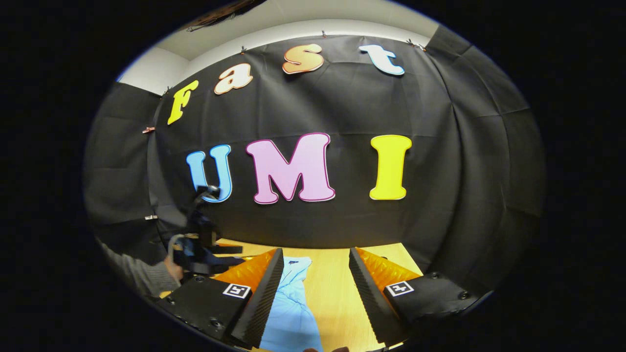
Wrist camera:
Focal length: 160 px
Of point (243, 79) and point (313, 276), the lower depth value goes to point (313, 276).
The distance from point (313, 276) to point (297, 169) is 495 millimeters.
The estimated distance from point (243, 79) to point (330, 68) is 429 millimeters.
